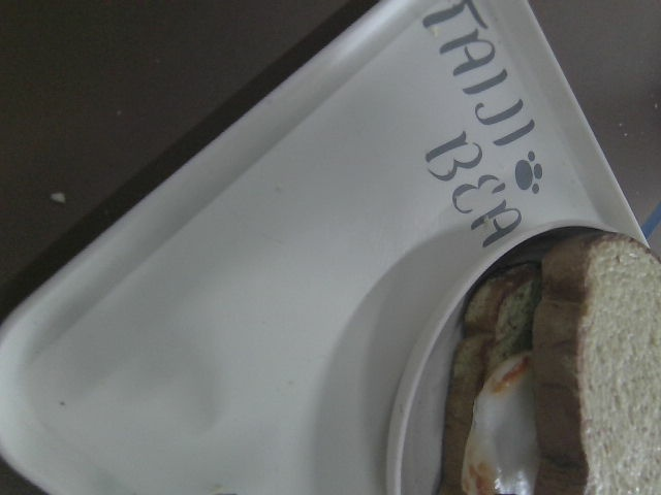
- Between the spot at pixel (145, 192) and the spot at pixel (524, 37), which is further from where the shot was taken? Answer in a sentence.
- Comparing the spot at pixel (145, 192) and the spot at pixel (524, 37), the more distant object is the spot at pixel (524, 37).
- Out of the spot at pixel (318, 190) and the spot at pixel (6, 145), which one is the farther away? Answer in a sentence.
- When the spot at pixel (318, 190) and the spot at pixel (6, 145) are compared by camera distance, the farther is the spot at pixel (318, 190).
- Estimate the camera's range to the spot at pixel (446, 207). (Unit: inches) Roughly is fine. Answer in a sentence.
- The camera sees the spot at pixel (446, 207) at a depth of 9 inches.
